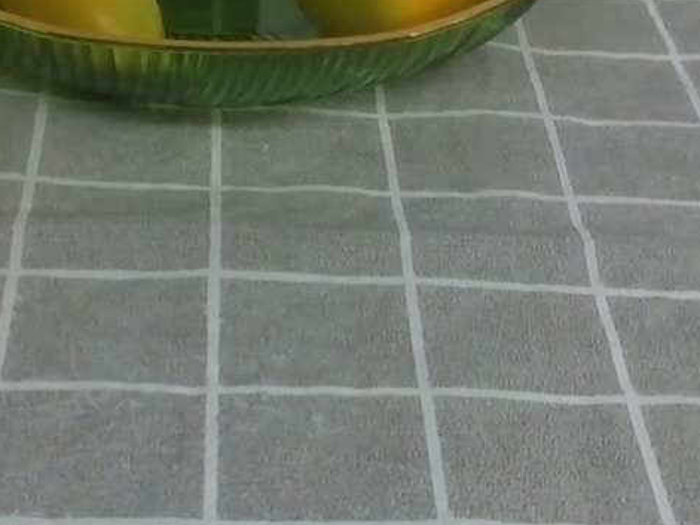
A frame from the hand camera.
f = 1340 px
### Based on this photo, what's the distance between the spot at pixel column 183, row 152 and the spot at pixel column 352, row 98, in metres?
0.057 m.

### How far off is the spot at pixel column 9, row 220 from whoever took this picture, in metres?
0.339 m.

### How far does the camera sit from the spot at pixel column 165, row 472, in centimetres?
28.1 cm.

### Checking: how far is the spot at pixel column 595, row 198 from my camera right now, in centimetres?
37.3 cm.

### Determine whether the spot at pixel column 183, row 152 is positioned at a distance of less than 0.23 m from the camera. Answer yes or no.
No.

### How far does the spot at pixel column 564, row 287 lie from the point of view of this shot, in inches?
13.5 in.

